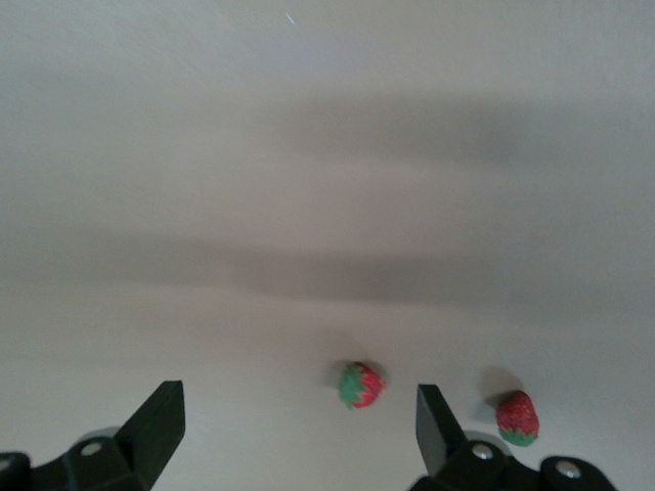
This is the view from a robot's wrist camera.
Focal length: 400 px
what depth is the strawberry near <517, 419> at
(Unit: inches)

12.0 in

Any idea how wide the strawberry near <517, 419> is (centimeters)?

3.0 cm

